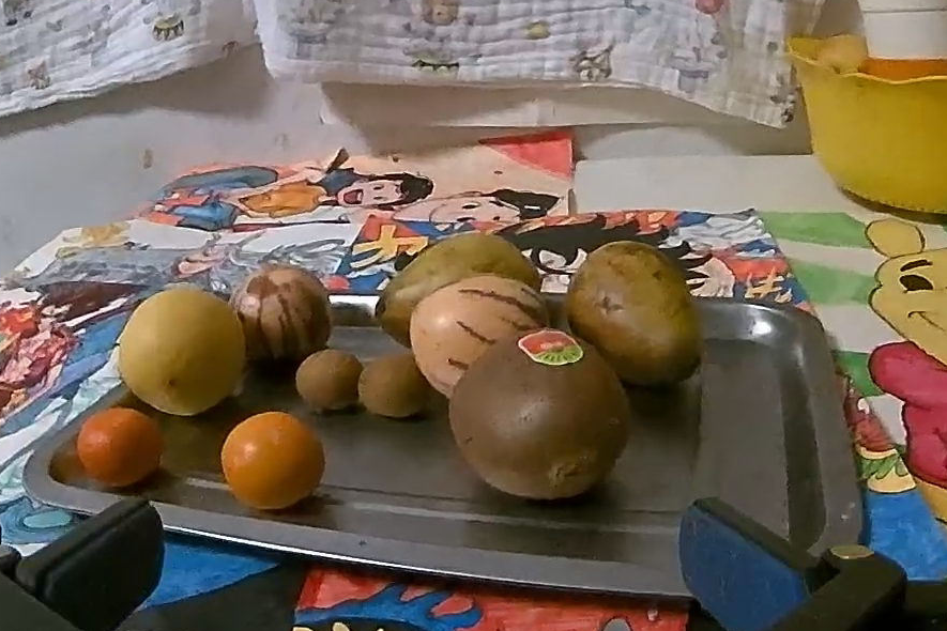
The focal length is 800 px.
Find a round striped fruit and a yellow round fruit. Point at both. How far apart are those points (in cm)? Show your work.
Round striped fruit: at (462, 321), depth ≈ 29.7 cm
Yellow round fruit: at (183, 340), depth ≈ 32.8 cm
Offset across the image ≈ 11.6 cm
Depth offset = 32.8 − 29.7 = 3.1 cm
Distance = √(offset across the image² + depth offset²) = √(11.6² + 3.1²) = 12.0 cm
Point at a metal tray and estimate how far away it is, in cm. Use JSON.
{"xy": [760, 436], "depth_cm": 27.5}
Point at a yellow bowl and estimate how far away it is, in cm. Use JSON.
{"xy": [944, 147], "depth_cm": 40.6}
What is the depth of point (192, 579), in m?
0.244
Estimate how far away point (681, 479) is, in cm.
26.0
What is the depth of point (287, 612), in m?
0.227
